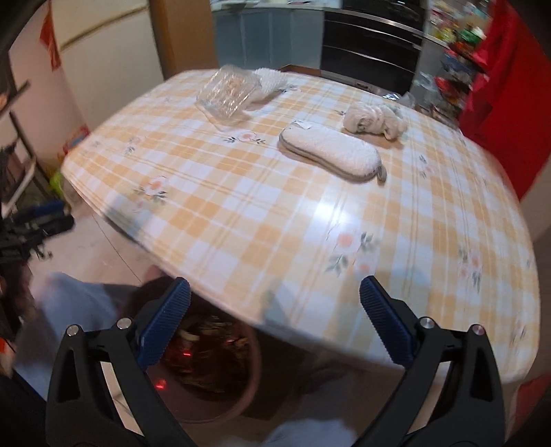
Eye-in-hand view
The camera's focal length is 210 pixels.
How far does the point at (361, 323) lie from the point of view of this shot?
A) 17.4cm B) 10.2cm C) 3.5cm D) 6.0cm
A
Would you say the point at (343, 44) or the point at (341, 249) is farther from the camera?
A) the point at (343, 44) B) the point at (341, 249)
A
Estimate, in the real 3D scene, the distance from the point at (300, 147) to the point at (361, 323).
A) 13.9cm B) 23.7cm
B
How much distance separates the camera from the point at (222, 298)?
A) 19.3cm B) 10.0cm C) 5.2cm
A
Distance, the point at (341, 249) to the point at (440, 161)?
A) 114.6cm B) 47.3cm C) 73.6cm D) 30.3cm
D
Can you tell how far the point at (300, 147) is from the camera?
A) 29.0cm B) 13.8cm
A
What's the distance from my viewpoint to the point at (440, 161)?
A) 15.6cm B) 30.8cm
B
